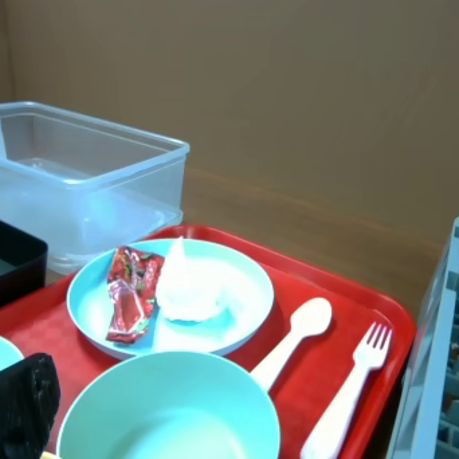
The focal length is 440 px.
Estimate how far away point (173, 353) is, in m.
0.288
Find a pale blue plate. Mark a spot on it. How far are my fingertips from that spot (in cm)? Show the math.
Where the fingertips would meet: at (264, 376), depth ≈ 9.5 cm
Pale blue plate: at (176, 405), depth ≈ 29.1 cm
Forward = object depth - fingertip depth = 29.1 - 9.5 = 19.6 cm
Right of the fingertips ≈ -5.9 cm
Down from the fingertips ≈ 9.2 cm
Distance = sqrt(forward^2 + right^2 + down^2) = sqrt(19.6^2 + (-5.9)^2 + 9.2^2) = 22.4 cm
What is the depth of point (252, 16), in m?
0.634
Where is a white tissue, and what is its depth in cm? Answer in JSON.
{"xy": [187, 285], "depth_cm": 39.8}
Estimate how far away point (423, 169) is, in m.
0.589
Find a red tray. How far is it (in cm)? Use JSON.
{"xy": [32, 320], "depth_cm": 37.0}
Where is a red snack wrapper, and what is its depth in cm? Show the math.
Pixel: (137, 265)
Edges: (109, 291), (154, 301)
Size in pixels = sqrt((154 - 109)^2 + (301 - 291)^2) = 46 px
Actual size ≈ 4.1 cm
Distance = focal length * actual size / size in pixels = 440 * 4.1 / 46 = 39.2 cm
